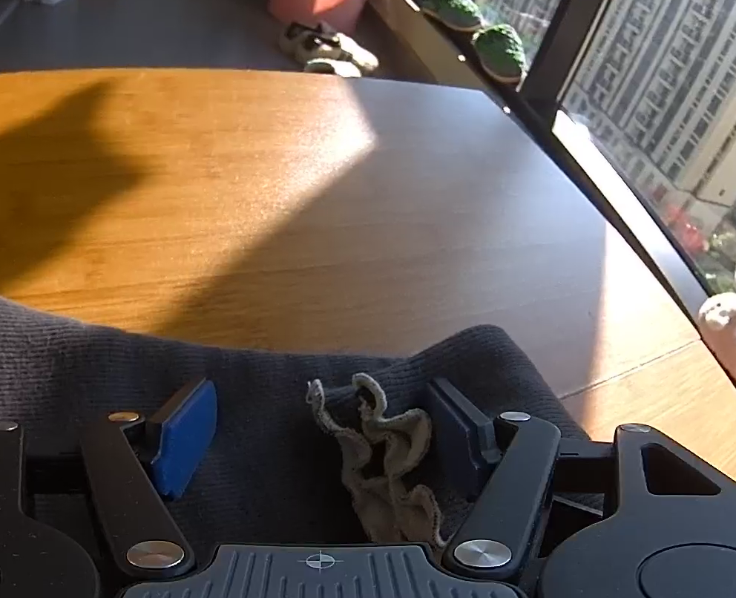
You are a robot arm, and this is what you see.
measured depth of the surface at (x=237, y=471): 15 centimetres.
the surface at (x=384, y=231) depth (from camera): 27 centimetres.
the surface at (x=67, y=307) z-depth: 18 centimetres.
deeper object, the surface at (x=378, y=93) vs the surface at (x=640, y=62): The surface at (x=640, y=62).
the surface at (x=237, y=471) to the surface at (x=518, y=50) dist: 147 centimetres.
range the surface at (x=286, y=55) to the surface at (x=640, y=62): 108 centimetres.
